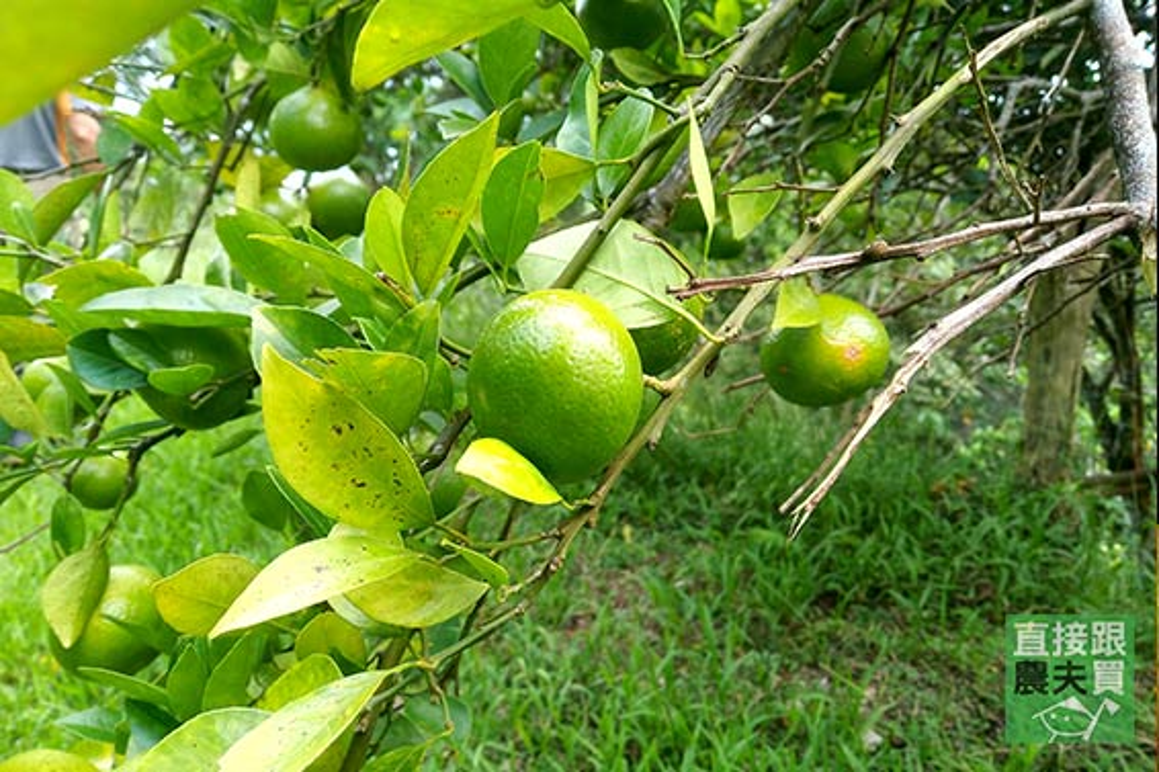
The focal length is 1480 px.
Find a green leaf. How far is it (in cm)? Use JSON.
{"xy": [314, 578], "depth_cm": 42.1}
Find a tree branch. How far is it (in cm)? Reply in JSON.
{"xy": [924, 355], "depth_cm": 49.9}
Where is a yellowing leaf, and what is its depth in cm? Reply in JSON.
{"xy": [338, 451], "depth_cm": 43.1}
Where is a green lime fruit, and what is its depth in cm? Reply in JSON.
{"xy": [557, 381], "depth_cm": 46.1}
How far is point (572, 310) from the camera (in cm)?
47.1
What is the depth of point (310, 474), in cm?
42.8
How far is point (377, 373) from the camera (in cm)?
44.9
